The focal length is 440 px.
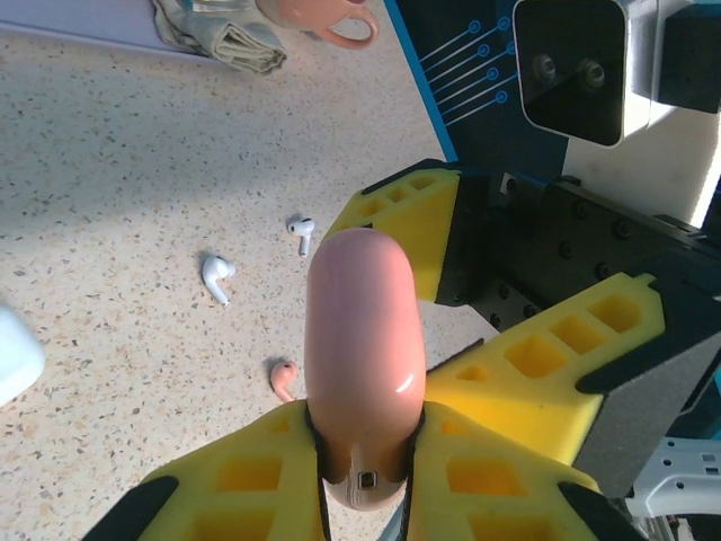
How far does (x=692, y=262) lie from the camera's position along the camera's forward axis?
0.358ft

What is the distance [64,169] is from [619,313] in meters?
0.272

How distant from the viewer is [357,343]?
6.9cm

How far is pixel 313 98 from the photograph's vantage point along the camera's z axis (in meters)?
0.439

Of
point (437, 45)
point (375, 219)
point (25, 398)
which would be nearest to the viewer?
point (375, 219)

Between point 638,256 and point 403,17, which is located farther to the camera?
point 403,17

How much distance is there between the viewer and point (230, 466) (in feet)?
0.222

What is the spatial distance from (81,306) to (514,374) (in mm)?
224

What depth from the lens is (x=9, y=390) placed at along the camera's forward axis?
0.184 metres

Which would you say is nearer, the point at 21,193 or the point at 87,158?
the point at 21,193

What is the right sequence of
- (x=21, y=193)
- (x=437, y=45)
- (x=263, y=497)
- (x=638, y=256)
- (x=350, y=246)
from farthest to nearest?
(x=437, y=45), (x=21, y=193), (x=638, y=256), (x=350, y=246), (x=263, y=497)

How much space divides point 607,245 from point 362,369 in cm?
10.7

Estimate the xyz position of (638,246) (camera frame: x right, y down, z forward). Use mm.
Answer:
(82, -7, 129)

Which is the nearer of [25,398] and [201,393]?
[25,398]

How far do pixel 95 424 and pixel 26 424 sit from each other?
0.029 meters

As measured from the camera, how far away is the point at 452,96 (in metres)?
0.693

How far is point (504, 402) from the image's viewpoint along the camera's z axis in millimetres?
93

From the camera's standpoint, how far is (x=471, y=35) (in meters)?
0.651

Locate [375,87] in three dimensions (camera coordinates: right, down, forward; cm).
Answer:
(1.9, -22.8, 54.6)

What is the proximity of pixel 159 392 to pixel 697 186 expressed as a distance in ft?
0.862

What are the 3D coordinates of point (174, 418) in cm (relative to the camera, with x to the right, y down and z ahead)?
(-10.7, 8.5, 25.0)

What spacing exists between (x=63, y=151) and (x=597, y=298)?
272mm

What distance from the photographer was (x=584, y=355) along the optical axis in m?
0.096
